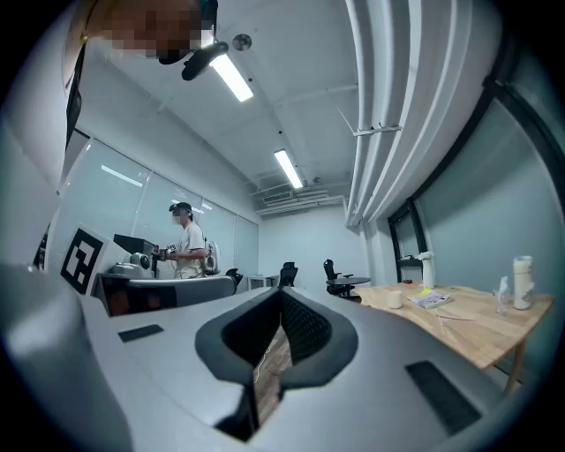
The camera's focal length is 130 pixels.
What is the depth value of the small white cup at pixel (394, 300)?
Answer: ~22.9 in
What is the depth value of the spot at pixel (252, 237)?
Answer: ~155.2 in
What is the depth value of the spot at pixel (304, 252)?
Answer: ~145.2 in
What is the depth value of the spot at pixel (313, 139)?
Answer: ~89.4 in
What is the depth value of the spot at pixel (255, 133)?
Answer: ~88.5 in
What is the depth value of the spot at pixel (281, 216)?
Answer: ~168.6 in
